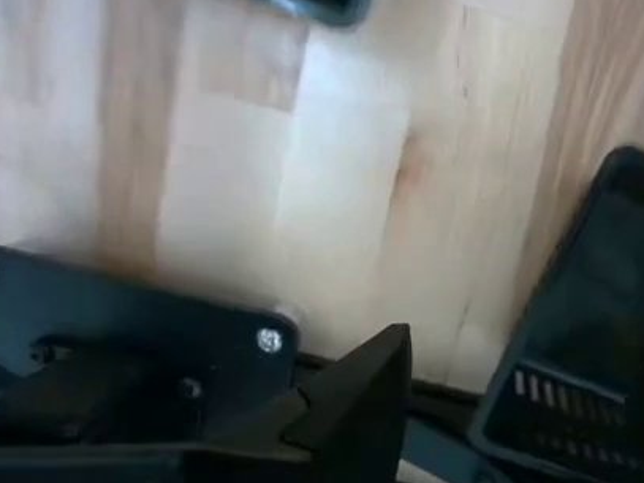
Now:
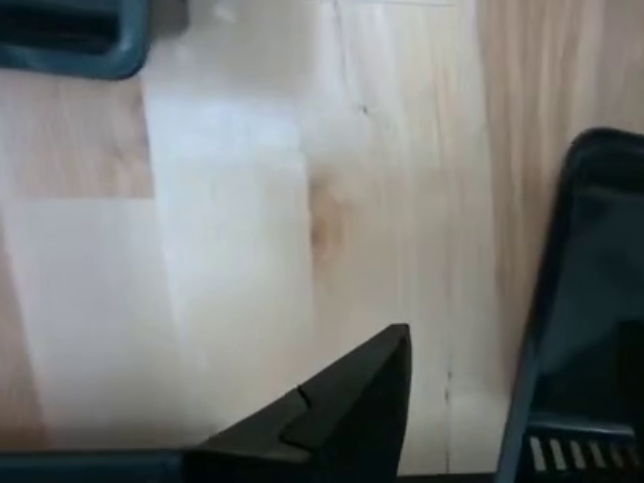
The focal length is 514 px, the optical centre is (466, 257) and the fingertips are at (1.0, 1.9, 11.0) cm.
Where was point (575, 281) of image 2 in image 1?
[580, 263]
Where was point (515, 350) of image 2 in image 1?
[520, 305]
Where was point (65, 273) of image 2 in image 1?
[209, 152]
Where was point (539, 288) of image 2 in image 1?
[552, 261]
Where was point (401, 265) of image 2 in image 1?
[455, 217]
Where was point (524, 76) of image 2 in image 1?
[584, 101]
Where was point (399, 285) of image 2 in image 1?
[450, 232]
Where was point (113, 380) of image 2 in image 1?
[216, 244]
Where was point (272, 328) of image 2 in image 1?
[347, 237]
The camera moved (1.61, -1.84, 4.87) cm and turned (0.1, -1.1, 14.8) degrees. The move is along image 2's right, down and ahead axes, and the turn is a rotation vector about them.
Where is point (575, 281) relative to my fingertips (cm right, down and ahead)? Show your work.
In image 1: (580, 263)
Lens distortion: small
With the camera's turn undone = (580, 263) rotated by (-0.1, 1.1, -14.8) degrees = (588, 233)
Parallax in y = 233 - 281 = -48 px
Pixels from centre = 233 - 257 = -24 px
Depth = (focal length * move down - pixels from centre * move ahead) / parallax = (514 * (-1.84) - (-24) * 4.87) / (-48) = (-945.76 - (-116.88)) / (-48) = -828.88 / (-48) = 17.3 cm
Right of the camera = (x - centre x) * depth / focal length = (575 - 466) * 17.3 / 514 = 3.7 cm
Down from the camera = (y - centre y) * depth / focal length = (281 - 257) * 17.3 / 514 = 0.8 cm
From the fingertips = (right, down, depth) - fingertips = (3.7, 0.8, 17.3) - (1.0, 1.9, 11.0) = (2.7, -1.1, 6.3) cm
Between the fingers? no
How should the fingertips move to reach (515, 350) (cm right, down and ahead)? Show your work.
In image 1: (520, 305)
Lens distortion: small
With the camera's turn undone = (520, 305) rotated by (-0.1, 1.1, -14.8) degrees = (541, 289)
Parallax in y = 289 - 350 = -61 px
Pixels from centre = 289 - 257 = 32 px
Depth = (focal length * move down - pixels from centre * move ahead) / parallax = (514 * (-1.84) - 32 * 4.87) / (-61) = (-945.76 - 155.84) / (-61) = -1101.6 / (-61) = 18.1 cm
Right of the camera = (x - centre x) * depth / focal length = (515 - 466) * 18.1 / 514 = 1.7 cm
Down from the camera = (y - centre y) * depth / focal length = (350 - 257) * 18.1 / 514 = 3.3 cm
From the fingertips = (right, down, depth) - fingertips = (1.7, 3.3, 18.1) - (1.0, 1.9, 11.0) = (0.7, 1.4, 7.1) cm
Between the fingers? no
